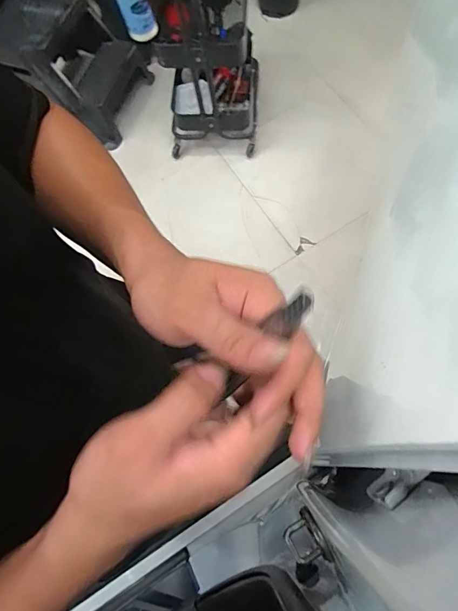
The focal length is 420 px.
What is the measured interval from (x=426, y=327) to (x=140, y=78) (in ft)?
5.913

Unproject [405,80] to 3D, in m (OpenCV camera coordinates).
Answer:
(0.806, -1.019, 1.823)

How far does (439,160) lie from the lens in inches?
65.91

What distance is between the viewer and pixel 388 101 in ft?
6.216

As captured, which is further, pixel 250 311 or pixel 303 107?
pixel 303 107

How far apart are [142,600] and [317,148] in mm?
1698

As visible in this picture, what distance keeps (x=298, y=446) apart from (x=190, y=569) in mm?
733

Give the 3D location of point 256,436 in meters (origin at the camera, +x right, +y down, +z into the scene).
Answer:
(0.016, 0.071, 0.228)

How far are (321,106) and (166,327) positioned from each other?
2.135 metres

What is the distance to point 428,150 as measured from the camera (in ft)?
5.583

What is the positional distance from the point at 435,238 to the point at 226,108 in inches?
40.36

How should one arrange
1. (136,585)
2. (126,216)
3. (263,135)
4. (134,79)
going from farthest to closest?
(134,79) → (263,135) → (136,585) → (126,216)

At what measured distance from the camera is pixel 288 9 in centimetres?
215.8

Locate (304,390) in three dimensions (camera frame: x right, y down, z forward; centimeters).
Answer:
(4.3, 4.7, 23.2)

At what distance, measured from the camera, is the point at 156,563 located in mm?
847

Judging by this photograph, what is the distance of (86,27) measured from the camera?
204.4 cm

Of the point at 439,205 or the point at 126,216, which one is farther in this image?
the point at 439,205

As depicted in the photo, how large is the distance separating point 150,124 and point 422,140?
4.304ft

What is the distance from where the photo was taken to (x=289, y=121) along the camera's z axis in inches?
72.75

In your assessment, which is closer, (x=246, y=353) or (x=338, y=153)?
(x=246, y=353)

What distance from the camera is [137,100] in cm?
214.0

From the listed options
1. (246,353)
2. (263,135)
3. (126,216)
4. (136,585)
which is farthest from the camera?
(263,135)

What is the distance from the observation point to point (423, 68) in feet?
5.789
